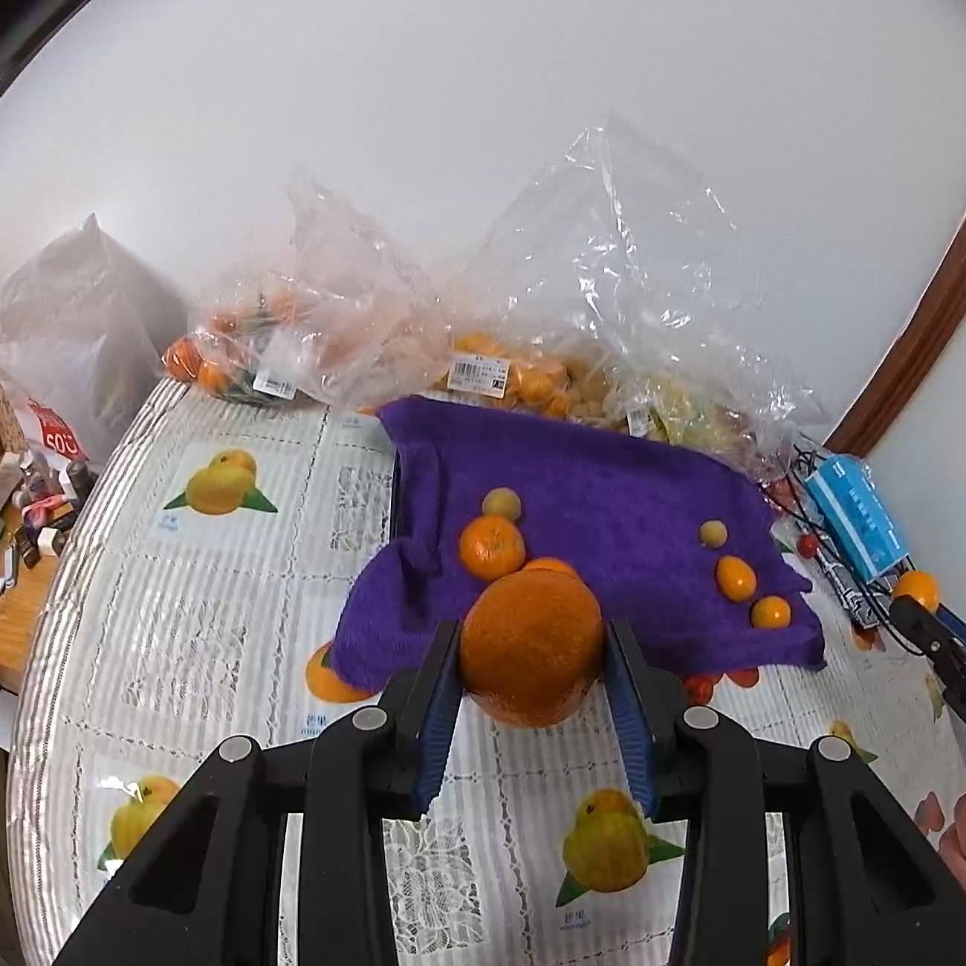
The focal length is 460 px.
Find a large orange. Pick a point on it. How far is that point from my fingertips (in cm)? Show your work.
Where the fingertips would meet: pixel (531, 635), depth ≈ 13.1 cm
Large orange: pixel (532, 649), depth ≈ 10.1 cm
Ahead = object depth - fingertip depth = 10.1 - 13.1 = -3.0 cm
Right of the fingertips ≈ 0.0 cm
Down from the fingertips ≈ -0.4 cm
Straight-line distance = √(ahead² + right² + down²) = √((-3.0)² + 0.0² + (-0.4)²) = 3.0 cm
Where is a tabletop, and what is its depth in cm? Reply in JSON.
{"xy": [192, 610], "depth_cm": 21.1}
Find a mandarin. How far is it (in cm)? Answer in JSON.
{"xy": [491, 548], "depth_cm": 27.7}
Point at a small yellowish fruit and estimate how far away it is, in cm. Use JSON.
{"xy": [502, 504], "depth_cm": 31.6}
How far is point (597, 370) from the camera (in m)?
0.407
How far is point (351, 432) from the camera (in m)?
0.345
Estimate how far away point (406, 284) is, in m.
0.269
